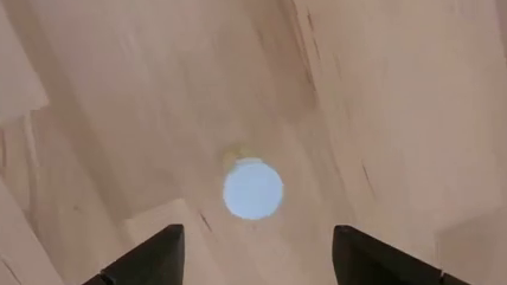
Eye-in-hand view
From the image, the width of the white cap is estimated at 2.5 centimeters.
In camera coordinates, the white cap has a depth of 16.7 centimeters.
